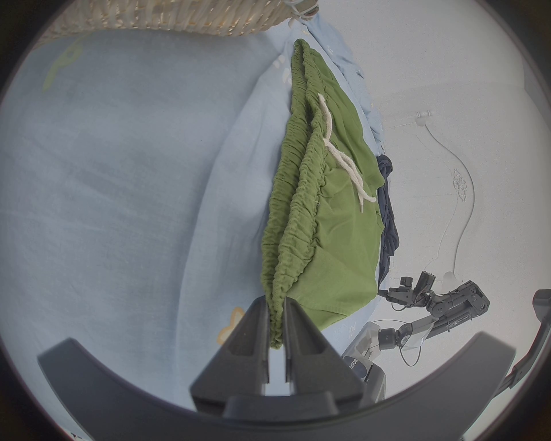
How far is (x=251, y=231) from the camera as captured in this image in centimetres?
9.6

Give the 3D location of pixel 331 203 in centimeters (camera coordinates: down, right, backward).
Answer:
(-1.6, 5.0, -12.8)

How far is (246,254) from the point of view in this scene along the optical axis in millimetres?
93

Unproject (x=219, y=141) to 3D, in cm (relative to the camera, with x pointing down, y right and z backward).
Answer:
(-4.8, -3.4, -8.1)

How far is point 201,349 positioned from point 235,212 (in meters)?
0.09

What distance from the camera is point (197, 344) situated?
6.2 cm

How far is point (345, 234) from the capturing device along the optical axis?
5.58 inches

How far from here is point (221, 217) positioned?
3.23 inches

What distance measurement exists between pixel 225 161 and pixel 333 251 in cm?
11.2

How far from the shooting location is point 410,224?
75.8cm

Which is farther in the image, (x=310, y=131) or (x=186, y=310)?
(x=310, y=131)

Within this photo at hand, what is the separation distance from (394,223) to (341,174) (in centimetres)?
70.1

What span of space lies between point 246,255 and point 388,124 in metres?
1.62

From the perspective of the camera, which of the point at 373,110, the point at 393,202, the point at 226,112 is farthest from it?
the point at 393,202

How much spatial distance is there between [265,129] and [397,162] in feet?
4.22

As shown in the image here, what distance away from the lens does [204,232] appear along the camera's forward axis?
74 mm

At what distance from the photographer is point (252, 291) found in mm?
94

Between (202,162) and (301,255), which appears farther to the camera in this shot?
(301,255)

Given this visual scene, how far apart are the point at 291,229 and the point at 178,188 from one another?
0.223ft

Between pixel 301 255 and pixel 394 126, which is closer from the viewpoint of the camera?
pixel 301 255

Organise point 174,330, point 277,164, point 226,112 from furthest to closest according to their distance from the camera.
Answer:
1. point 277,164
2. point 226,112
3. point 174,330

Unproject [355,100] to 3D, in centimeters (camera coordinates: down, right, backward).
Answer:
(-49.6, 32.9, -46.5)

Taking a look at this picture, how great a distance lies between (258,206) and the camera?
10.1cm
